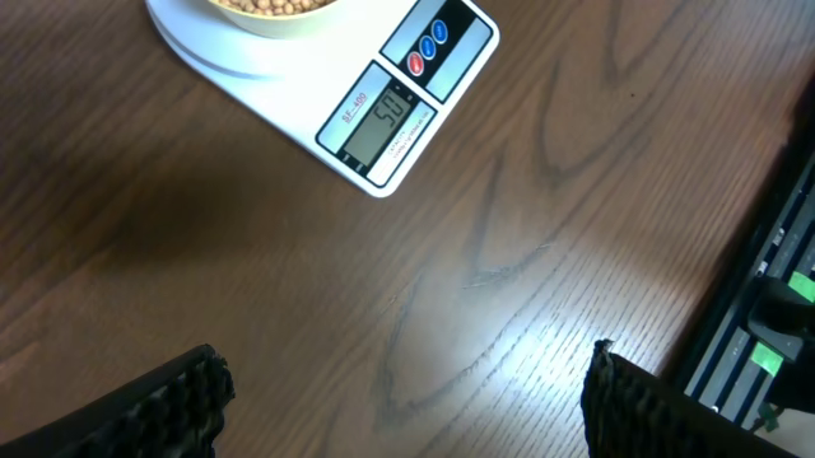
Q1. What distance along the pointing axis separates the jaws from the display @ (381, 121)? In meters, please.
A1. 0.209 m

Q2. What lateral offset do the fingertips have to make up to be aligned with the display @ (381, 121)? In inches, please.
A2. 0.8 in left

